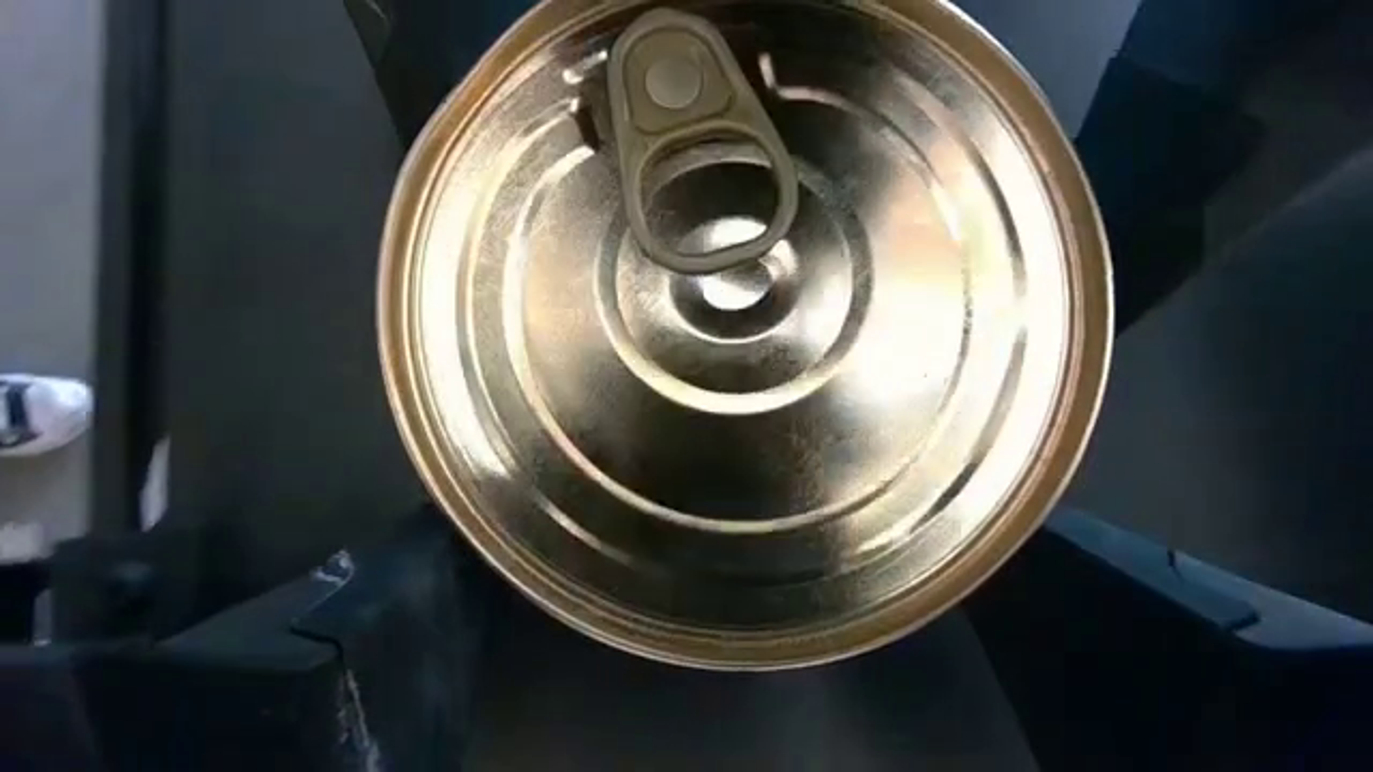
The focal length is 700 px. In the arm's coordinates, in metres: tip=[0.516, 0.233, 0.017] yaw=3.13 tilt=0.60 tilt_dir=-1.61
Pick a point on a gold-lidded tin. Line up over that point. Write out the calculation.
Gold-lidded tin: at (745, 453)
Spot straight below the gripper: (753, 502)
Gap right in the picture ≈ -0.004 m
Gap up in the picture ≈ 0.003 m
Picture right, in the arm's axes = (cos(yaw), sin(yaw)) = (cos(3.13), sin(3.13)) = (-1.000, 0.012)
Picture up, in the arm's axes = (-sin(yaw), cos(yaw)) = (-0.012, -1.000)
Move = gap right × picture right + gap up × picture up = -0.004 × (-1.000, 0.012) + 0.003 × (-0.012, -1.000) = (0.004, -0.003) m
Goal = tip + move = (0.516, 0.233) + (0.004, -0.003) = (0.520, 0.230) m
Distance to move = √(0.004² + (-0.003)²) = 0.005 m
Lined up already (within 0.02 m)? 0.005 < 0.02, so yes
